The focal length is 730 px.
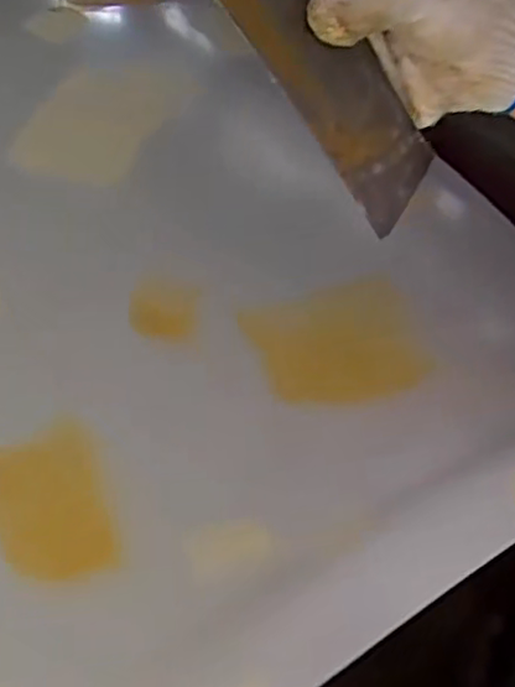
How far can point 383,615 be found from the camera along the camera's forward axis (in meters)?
0.433

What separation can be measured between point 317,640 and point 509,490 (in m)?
0.154

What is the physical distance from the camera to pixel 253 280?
1.805ft

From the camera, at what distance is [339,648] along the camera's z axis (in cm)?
42.2

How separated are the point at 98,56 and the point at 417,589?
0.633 m

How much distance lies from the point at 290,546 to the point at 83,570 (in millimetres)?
117

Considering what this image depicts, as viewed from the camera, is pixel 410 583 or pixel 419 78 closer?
pixel 419 78

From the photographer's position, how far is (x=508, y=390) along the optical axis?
0.541 m

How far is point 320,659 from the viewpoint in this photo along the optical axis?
418 millimetres

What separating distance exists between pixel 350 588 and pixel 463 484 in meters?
0.096

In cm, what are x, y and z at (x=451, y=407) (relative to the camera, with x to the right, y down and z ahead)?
(13.2, 4.3, 51.3)

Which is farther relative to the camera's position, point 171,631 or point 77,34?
point 77,34

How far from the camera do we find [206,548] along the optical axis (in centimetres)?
42.6

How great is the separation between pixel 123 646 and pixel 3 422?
5.92 inches

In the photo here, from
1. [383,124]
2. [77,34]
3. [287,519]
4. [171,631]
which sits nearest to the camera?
[383,124]

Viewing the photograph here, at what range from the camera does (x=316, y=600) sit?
0.424m

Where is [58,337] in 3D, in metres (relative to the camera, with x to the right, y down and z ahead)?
(-0.134, -0.004, 0.487)

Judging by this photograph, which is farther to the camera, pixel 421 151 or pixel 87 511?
pixel 87 511

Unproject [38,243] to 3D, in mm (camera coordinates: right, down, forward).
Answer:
(-166, -76, 539)

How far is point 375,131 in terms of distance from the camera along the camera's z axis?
346mm

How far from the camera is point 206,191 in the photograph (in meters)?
0.590

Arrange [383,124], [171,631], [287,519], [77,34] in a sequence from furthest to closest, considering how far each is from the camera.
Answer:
[77,34] > [287,519] > [171,631] > [383,124]

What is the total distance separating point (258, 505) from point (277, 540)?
0.022 metres
